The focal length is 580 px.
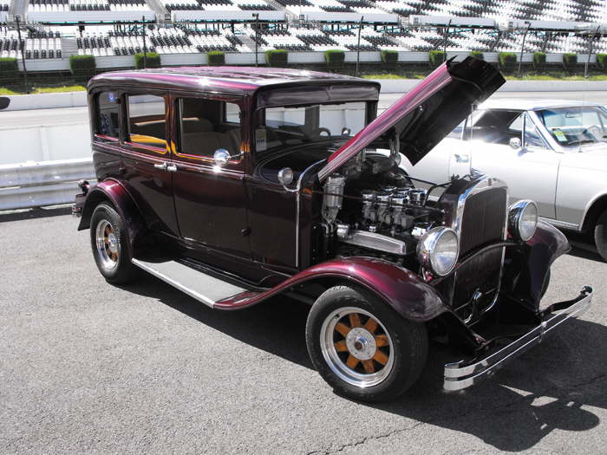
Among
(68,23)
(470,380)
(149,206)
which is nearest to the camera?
(470,380)

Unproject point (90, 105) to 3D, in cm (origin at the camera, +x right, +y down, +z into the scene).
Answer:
(-204, -117, 555)

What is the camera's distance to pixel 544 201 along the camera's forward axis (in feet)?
20.3

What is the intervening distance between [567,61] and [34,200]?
108 ft

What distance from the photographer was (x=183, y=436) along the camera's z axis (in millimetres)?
3078

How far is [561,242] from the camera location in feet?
14.2

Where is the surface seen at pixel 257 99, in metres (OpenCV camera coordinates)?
(-0.31, -0.86, 3.90)

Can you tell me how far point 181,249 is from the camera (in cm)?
486

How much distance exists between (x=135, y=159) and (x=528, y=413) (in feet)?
11.7

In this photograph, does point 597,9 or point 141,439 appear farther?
point 597,9

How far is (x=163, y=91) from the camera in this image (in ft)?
14.9

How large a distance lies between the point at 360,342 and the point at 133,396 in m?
1.40

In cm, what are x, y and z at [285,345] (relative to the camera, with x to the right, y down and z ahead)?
(-13, 84, 411)

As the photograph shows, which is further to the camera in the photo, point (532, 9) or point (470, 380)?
point (532, 9)

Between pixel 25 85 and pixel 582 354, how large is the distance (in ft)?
78.8

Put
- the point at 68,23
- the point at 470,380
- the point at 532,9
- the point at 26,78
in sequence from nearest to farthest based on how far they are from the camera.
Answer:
the point at 470,380 → the point at 26,78 → the point at 68,23 → the point at 532,9

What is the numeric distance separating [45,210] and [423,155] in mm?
5678

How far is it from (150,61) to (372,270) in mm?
24716

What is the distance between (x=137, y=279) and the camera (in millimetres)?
5254

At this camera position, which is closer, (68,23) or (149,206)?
(149,206)

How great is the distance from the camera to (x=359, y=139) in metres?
3.53

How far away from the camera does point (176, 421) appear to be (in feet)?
10.5

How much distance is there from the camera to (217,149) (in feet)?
14.1
